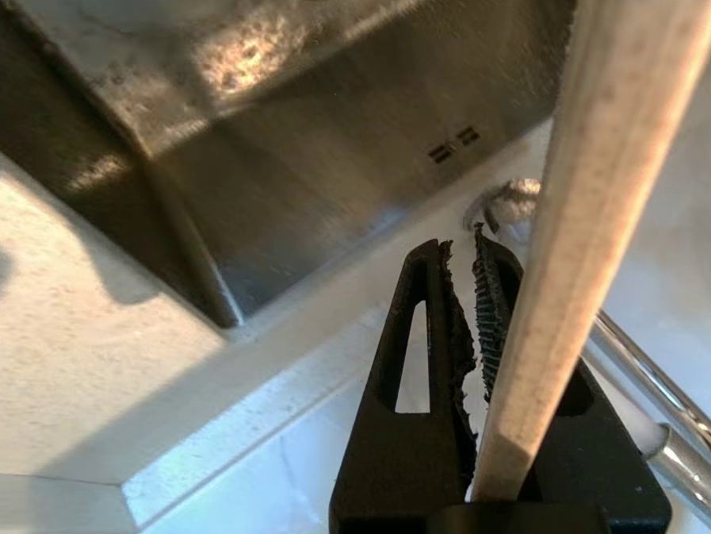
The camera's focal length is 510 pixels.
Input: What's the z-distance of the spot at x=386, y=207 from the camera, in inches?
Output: roughly 17.7 inches
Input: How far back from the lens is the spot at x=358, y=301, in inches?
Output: roughly 18.7 inches
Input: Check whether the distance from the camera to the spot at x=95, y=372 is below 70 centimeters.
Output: yes
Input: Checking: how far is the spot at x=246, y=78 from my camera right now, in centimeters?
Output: roughly 50.5 centimeters
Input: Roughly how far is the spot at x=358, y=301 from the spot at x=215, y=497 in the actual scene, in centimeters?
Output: roughly 21.4 centimeters
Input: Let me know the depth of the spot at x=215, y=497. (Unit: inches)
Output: roughly 18.2 inches
